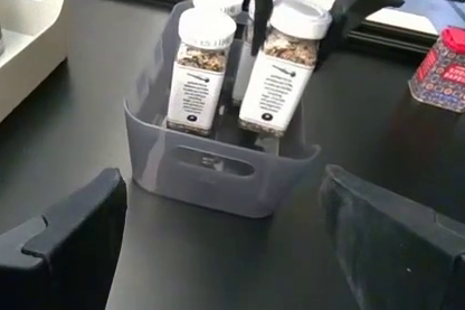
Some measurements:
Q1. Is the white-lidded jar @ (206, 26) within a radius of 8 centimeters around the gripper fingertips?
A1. no

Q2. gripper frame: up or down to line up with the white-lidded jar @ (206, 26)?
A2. up

